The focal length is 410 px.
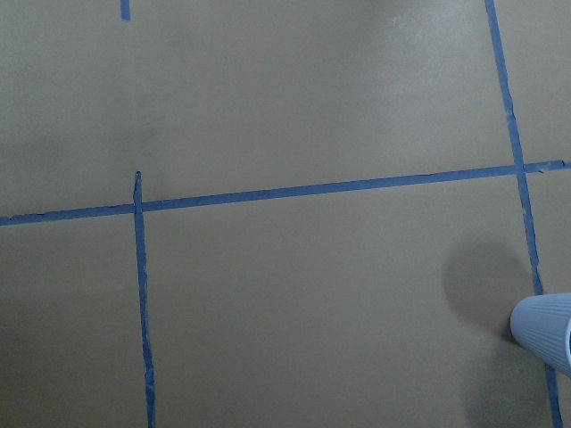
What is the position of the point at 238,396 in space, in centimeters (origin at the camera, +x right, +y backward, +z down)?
(-4.7, -41.1, 17.8)

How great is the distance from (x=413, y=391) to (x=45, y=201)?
0.422m

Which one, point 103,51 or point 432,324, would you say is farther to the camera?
point 103,51

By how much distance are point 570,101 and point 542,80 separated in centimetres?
3.7

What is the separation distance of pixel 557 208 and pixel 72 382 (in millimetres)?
524

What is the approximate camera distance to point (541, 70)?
0.445 m

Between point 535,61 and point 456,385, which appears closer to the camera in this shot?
point 456,385

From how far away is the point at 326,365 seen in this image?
0.414 m

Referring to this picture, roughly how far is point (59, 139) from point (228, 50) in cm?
20.3

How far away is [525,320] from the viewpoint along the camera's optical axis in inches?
15.12

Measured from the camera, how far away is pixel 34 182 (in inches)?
17.07

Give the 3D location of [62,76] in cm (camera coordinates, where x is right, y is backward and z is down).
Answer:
(-24.0, -44.5, -15.1)

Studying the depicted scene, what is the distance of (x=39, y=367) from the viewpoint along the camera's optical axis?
0.414 m

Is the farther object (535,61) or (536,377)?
(535,61)

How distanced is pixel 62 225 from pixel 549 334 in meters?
0.464

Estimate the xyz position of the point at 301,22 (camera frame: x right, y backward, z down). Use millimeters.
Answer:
(17, -451, -211)

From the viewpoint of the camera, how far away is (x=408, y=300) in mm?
420

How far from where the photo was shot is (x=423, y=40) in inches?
17.66

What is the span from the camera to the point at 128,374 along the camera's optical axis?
413mm

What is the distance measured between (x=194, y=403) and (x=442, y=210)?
317mm

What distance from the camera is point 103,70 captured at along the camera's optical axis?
44.6 centimetres
